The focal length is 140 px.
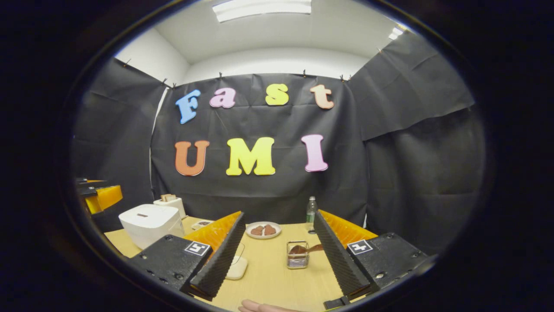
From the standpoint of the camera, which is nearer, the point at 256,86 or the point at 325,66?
the point at 256,86

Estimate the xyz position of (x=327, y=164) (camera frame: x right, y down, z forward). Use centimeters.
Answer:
(37.8, 5.3, 99.1)

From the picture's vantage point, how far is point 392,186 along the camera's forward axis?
2.210 feet

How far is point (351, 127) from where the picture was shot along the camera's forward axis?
40.18 inches

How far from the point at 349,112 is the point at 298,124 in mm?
511

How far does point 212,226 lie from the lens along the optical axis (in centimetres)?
10.7

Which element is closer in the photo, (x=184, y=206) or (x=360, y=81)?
(x=184, y=206)

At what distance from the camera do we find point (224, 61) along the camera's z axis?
124.7cm

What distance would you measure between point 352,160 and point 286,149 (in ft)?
1.74

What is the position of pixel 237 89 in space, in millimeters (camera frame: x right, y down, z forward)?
(-360, -705, 1066)

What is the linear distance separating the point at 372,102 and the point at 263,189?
1159mm

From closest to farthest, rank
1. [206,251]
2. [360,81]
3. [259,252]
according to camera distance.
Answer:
[206,251], [259,252], [360,81]

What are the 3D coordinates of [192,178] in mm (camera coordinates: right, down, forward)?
(-629, 173, 884)

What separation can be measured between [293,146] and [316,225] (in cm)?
90.2

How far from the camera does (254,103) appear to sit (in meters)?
1.06

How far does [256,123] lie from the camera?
104.4 centimetres

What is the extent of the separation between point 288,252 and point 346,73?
1900mm

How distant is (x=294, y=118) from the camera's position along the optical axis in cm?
105.6

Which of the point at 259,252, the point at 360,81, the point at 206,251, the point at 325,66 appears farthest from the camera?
the point at 325,66

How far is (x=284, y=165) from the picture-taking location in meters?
0.99

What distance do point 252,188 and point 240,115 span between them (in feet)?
2.13

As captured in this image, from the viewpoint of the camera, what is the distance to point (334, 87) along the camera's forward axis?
1.12m

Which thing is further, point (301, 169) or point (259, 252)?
point (301, 169)
